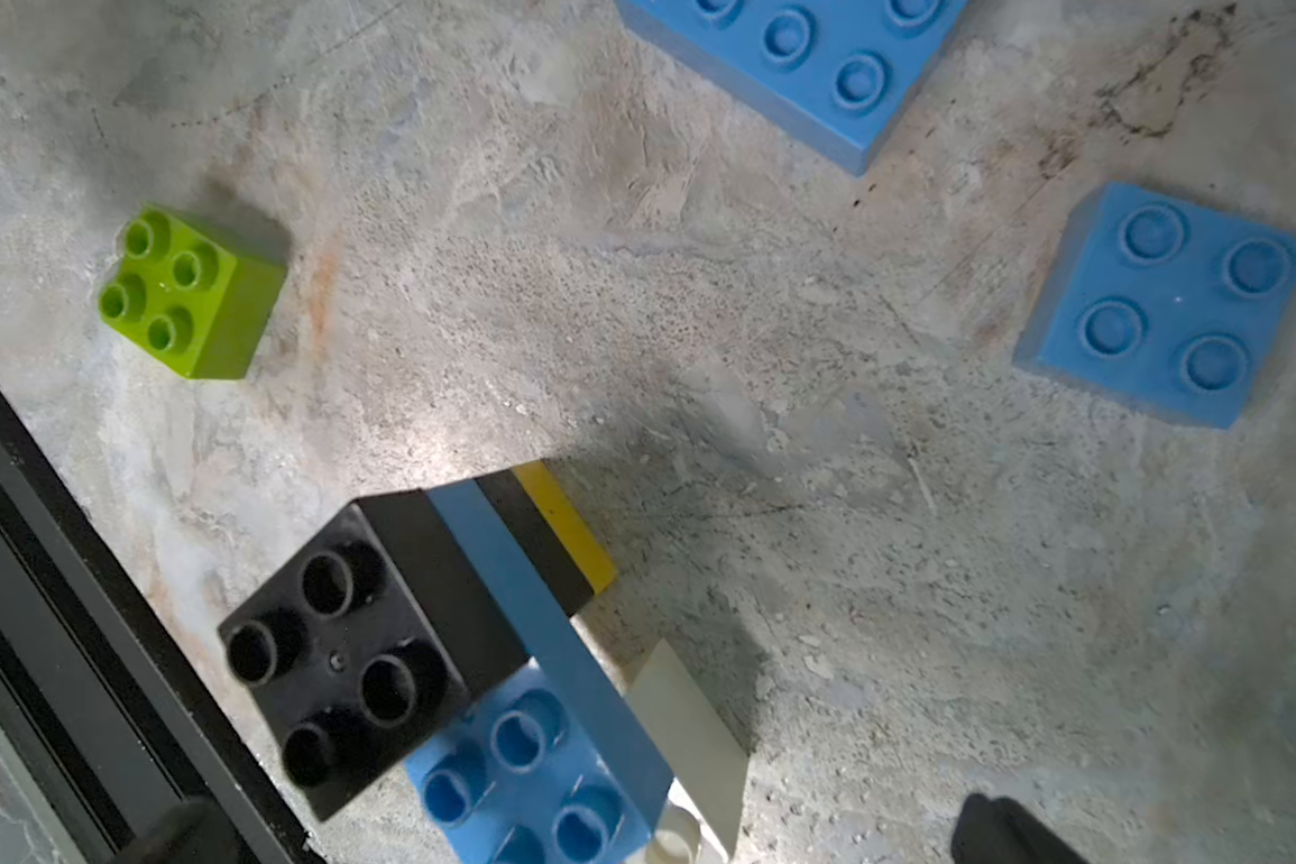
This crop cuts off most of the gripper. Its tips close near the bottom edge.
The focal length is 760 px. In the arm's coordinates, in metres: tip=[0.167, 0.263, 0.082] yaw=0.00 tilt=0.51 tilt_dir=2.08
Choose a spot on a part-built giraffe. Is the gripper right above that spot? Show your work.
Part-built giraffe: at (486, 678)
Spot straight below the gripper: (629, 742)
Gap right in the picture ≈ -0.019 m
Gap up in the picture ≈ 0.012 m
Picture right, in the arm's axes = (cos(yaw), sin(yaw)) = (cos(0.00), sin(0.00)) = (1.000, 0.000)
Picture up, in the arm's axes = (-sin(yaw), cos(yaw)) = (0.000, 1.000)
Move = gap right · picture right + gap up · picture up = -0.019 · (1.000, 0.000) + 0.012 · (0.000, 1.000) = (-0.019, 0.012) m
Goal = tip + move = (0.167, 0.263) + (-0.019, 0.012) = (0.148, 0.275) m
Distance to move = √((-0.019)² + 0.012²) = 0.022 m
Lined up (within 0.02 m)? 0.022 ≥ 0.02, so no
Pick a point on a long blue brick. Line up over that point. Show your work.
Long blue brick: at (788, 1)
Spot straight below the gripper: (629, 742)
Gap right in the picture ≈ 0.023 m
Gap up in the picture ≈ 0.121 m
Picture right, in the arm's axes = (cos(yaw), sin(yaw)) = (cos(0.00), sin(0.00)) = (1.000, 0.000)
Picture up, in the arm's axes = (-sin(yaw), cos(yaw)) = (0.000, 1.000)
Move = gap right · picture right + gap up · picture up = 0.023 · (1.000, 0.000) + 0.121 · (0.000, 1.000) = (0.023, 0.121) m
Goal = tip + move = (0.167, 0.263) + (0.023, 0.121) = (0.190, 0.384) m
Distance to move = √(0.023² + 0.121²) = 0.123 m
Lined up before moving (within 0.02 m)? 0.123 ≥ 0.02, so no
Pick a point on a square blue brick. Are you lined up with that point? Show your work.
Square blue brick: at (1163, 303)
Spot straight below the gripper: (629, 742)
Gap right in the picture ≈ 0.085 m
Gap up in the picture ≈ 0.068 m
Picture right, in the arm's axes = (cos(yaw), sin(yaw)) = (cos(0.00), sin(0.00)) = (1.000, 0.000)
Picture up, in the arm's axes = (-sin(yaw), cos(yaw)) = (0.000, 1.000)
Move = gap right · picture right + gap up · picture up = 0.085 · (1.000, 0.000) + 0.068 · (0.000, 1.000) = (0.085, 0.068) m
Goal = tip + move = (0.167, 0.263) + (0.085, 0.068) = (0.252, 0.331) m
Distance to move = √(0.085² + 0.068²) = 0.109 m
Lined up (within 0.02 m)? 0.109 ≥ 0.02, so no
